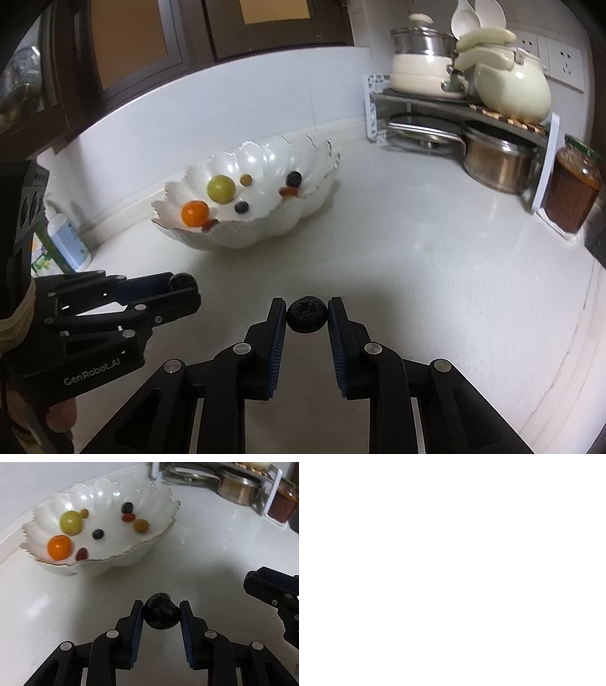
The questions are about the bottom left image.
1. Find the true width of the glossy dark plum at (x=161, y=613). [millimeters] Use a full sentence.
The glossy dark plum at (x=161, y=613) measures 25mm across.
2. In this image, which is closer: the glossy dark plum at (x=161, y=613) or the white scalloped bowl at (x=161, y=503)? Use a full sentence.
In this photo, of the glossy dark plum at (x=161, y=613) and the white scalloped bowl at (x=161, y=503), the one closer to the camera is the glossy dark plum.
